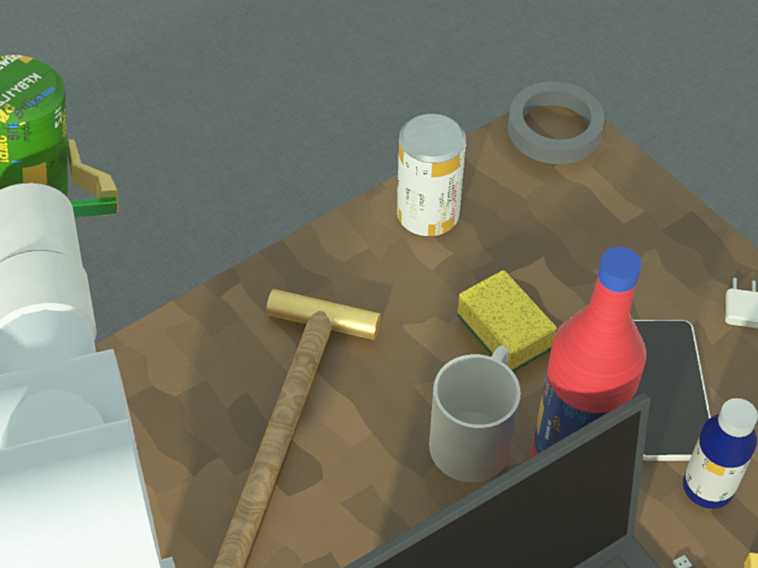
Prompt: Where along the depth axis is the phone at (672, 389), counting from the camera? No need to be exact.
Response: ~1.3 m

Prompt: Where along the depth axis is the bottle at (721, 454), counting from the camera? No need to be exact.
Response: ~1.1 m

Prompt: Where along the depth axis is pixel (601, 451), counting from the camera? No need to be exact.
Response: ~1.0 m

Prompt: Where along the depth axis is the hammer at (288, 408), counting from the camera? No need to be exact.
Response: ~1.2 m

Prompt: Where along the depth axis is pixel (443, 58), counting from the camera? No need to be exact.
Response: ~2.5 m

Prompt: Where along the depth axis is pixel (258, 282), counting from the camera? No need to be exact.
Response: ~1.3 m

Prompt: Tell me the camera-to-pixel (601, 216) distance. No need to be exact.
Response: ~1.4 m

